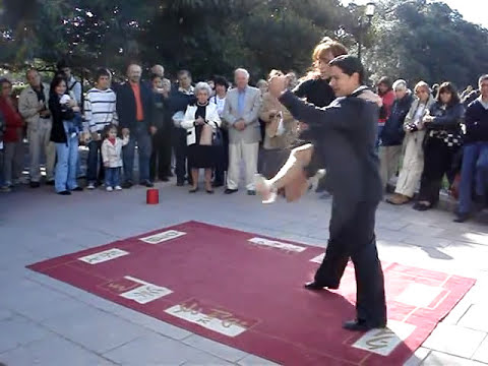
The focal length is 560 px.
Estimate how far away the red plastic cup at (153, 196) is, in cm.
745.3
